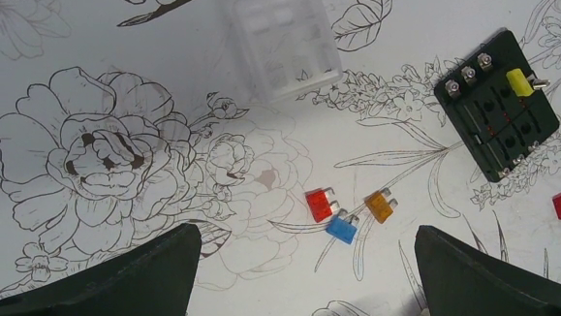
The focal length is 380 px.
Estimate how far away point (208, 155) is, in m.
0.231
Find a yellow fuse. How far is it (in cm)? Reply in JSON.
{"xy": [517, 80], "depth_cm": 24.1}
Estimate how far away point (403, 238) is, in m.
0.271
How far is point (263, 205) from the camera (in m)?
0.244
